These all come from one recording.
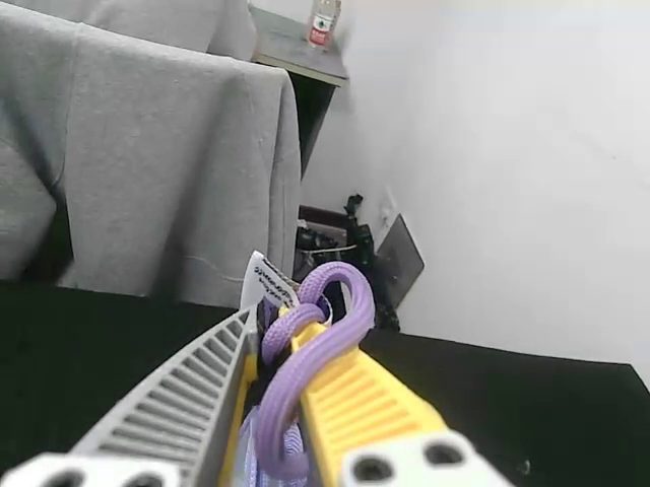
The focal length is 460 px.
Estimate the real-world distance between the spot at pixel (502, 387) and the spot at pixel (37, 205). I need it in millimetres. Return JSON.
{"answer_mm": 640}
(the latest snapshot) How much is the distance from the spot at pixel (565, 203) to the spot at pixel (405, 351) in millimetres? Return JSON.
{"answer_mm": 518}
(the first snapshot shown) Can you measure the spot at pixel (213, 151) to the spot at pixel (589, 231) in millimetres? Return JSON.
{"answer_mm": 675}
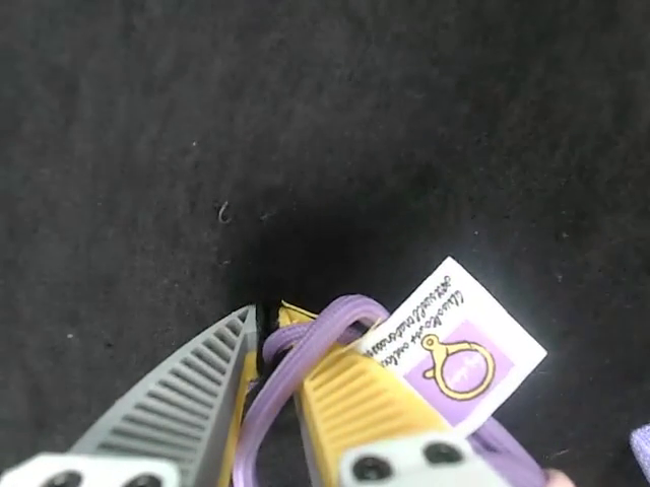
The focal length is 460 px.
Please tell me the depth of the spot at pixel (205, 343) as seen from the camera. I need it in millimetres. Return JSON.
{"answer_mm": 114}
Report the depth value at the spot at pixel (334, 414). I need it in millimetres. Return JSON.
{"answer_mm": 93}
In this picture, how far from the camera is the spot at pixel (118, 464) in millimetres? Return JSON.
{"answer_mm": 73}
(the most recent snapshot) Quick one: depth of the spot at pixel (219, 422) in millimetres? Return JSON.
{"answer_mm": 93}
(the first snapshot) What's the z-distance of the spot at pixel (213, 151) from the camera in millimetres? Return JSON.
{"answer_mm": 586}
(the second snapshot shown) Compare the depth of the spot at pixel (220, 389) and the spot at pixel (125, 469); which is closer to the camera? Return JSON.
{"answer": "spot at pixel (125, 469)"}
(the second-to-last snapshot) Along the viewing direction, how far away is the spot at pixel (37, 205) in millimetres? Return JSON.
{"answer_mm": 588}
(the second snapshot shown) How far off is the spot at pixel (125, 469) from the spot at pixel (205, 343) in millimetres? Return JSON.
{"answer_mm": 42}
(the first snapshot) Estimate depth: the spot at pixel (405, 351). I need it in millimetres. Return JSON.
{"answer_mm": 585}
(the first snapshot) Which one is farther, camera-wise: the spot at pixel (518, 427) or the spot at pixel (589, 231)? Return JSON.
{"answer": "spot at pixel (589, 231)"}
